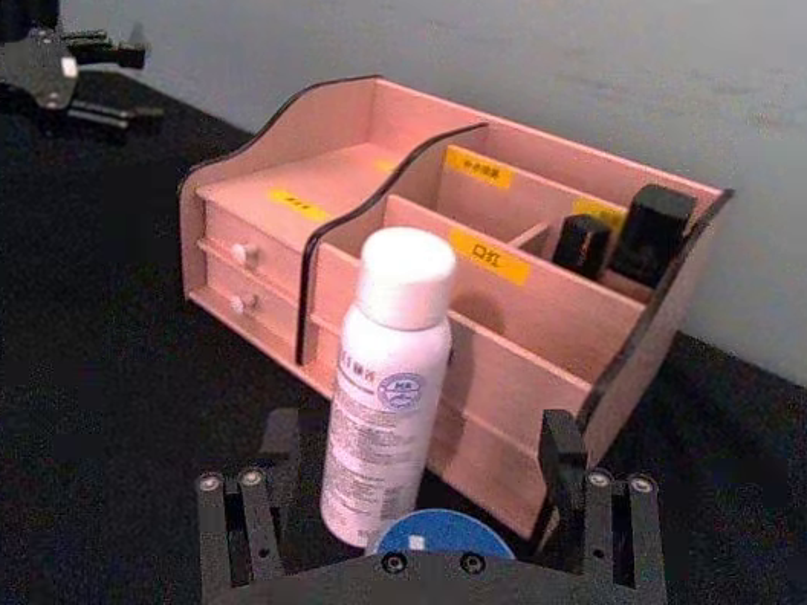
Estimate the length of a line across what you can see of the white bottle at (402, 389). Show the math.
Physical span ≈ 4.1 cm
Edge pixels: (336, 380), (439, 395)
Span in the image = √((439 - 336)² + (395 - 380)²) = 104 px
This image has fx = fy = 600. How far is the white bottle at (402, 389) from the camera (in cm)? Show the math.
Distance = focal length × physical span / span in the image = 600 × 4.1 / 104 = 23.7 cm
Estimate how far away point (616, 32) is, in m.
0.443
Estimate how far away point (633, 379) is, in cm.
30.9
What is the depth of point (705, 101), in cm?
41.9
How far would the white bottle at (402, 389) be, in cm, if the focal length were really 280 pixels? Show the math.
Distance = focal length × physical span / span in the image = 280 × 4.1 / 104 = 11.0 cm
